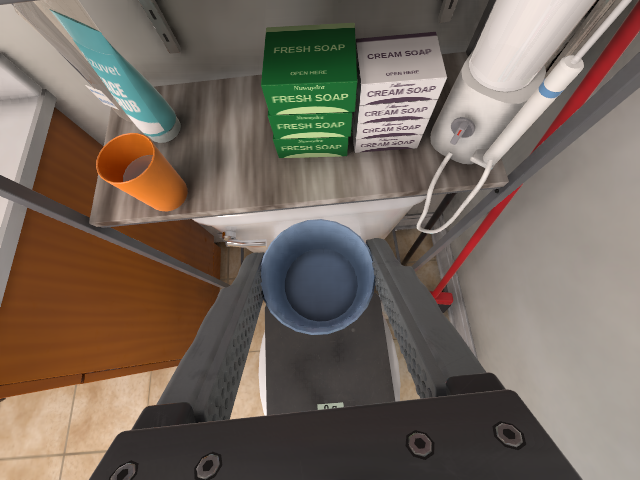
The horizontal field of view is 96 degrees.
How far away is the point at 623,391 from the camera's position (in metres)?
0.493

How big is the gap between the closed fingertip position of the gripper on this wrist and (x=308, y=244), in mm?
13

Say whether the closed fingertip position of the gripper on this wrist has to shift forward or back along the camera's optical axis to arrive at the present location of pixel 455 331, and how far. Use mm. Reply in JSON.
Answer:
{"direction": "back", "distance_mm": 80}

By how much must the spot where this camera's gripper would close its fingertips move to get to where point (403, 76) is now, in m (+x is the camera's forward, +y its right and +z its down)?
(0.135, 0.090, -0.183)

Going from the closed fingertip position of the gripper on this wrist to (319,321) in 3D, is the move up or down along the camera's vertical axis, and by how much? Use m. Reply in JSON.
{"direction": "down", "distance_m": 0.037}

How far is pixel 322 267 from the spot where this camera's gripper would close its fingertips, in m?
0.015

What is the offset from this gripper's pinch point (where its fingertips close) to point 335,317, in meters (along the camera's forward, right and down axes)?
(0.003, 0.011, 0.035)

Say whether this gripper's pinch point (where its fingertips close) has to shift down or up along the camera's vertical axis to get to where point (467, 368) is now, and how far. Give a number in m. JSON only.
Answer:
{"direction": "down", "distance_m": 0.022}

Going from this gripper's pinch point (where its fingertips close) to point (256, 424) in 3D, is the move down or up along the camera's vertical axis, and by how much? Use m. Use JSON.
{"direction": "down", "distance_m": 0.025}

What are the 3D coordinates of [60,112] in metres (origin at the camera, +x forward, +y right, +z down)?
(0.550, -0.496, -0.244)

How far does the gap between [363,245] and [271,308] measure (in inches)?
2.23

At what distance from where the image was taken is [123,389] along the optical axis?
1.139 metres

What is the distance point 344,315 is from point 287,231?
0.057 m

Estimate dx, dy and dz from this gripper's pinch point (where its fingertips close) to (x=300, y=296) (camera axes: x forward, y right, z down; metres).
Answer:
(0.008, -0.010, 0.024)

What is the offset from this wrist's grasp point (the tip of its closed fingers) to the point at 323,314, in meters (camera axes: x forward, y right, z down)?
(0.004, 0.004, 0.034)

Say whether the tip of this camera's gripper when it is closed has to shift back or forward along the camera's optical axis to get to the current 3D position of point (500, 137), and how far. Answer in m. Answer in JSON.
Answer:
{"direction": "forward", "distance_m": 0.152}

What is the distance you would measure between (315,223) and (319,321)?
0.059m

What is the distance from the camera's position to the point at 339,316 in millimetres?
170

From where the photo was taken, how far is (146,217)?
0.402m

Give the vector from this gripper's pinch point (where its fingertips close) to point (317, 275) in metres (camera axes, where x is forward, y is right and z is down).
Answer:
(0.011, 0.000, 0.011)
